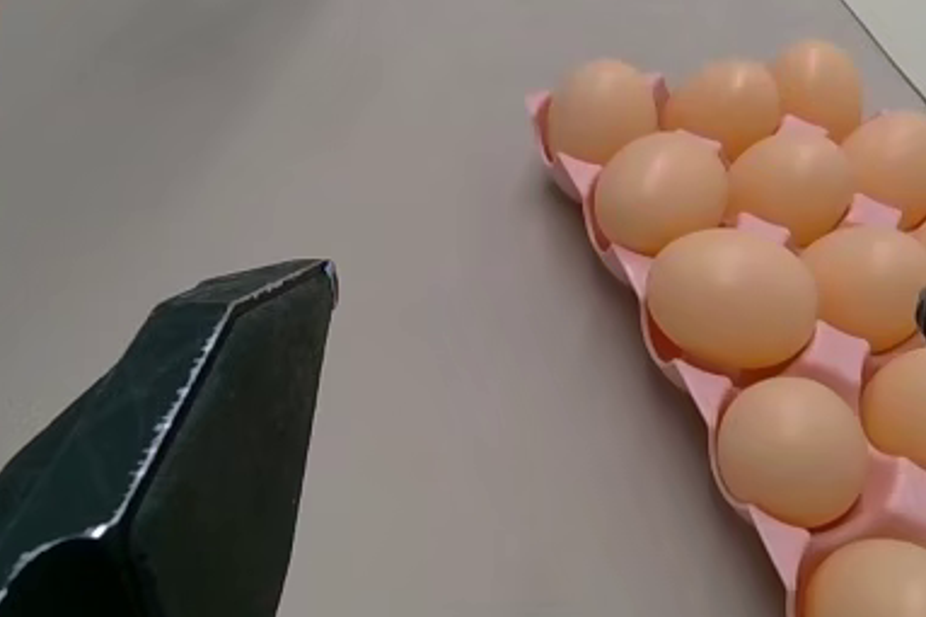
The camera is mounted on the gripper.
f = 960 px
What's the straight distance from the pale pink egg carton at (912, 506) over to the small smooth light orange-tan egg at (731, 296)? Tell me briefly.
Roughly 7.0 cm.
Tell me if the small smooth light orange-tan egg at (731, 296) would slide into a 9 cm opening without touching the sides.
yes
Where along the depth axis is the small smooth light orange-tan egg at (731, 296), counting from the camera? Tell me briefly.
Depth: 25.9 cm.
